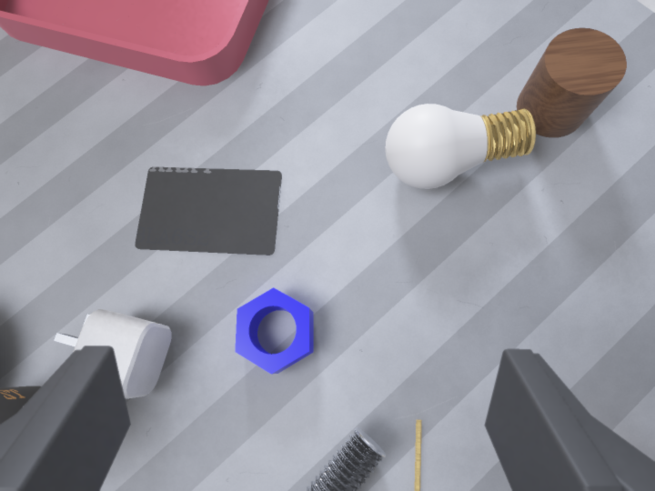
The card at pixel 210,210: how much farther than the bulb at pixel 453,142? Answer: about 4.5 cm
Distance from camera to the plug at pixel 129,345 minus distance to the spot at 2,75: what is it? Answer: about -9.2 cm
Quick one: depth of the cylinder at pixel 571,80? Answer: about 23.1 cm
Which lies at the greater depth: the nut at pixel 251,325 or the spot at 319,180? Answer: the spot at 319,180
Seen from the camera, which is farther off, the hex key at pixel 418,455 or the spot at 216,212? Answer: the spot at 216,212
